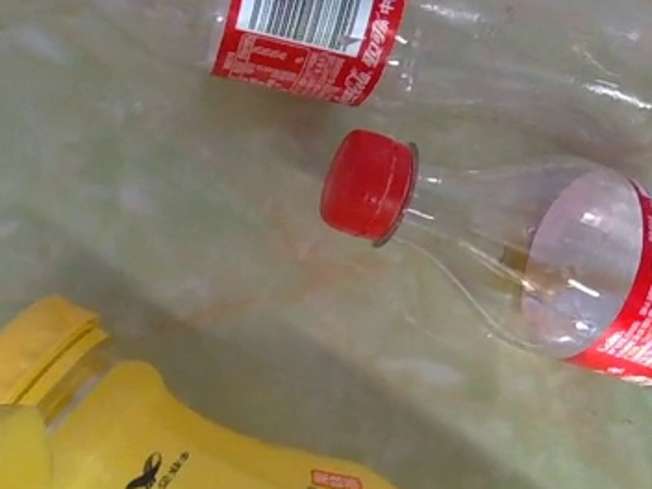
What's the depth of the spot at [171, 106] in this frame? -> About 9.1 inches from the camera.
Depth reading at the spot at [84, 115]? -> About 8.8 inches from the camera.
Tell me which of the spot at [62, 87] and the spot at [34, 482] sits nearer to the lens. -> Should be the spot at [34, 482].
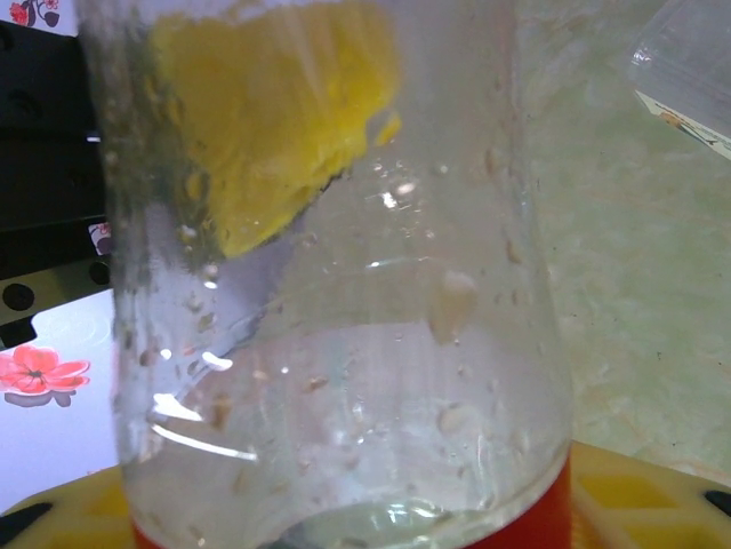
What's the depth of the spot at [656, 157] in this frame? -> About 10.0 inches from the camera.
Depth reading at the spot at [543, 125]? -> About 12.7 inches from the camera.
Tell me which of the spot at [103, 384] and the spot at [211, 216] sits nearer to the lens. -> Should be the spot at [211, 216].
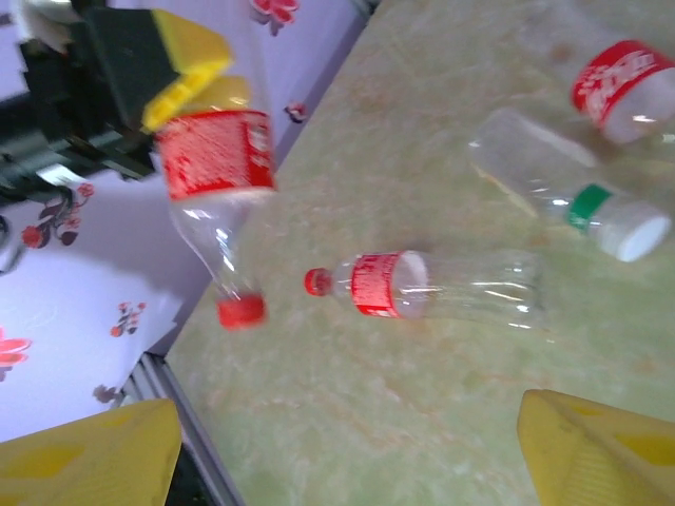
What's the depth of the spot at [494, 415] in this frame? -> About 12.4 inches from the camera.
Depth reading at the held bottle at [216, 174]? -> About 8.9 inches from the camera.
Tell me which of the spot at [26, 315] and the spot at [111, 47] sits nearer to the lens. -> Should be the spot at [111, 47].
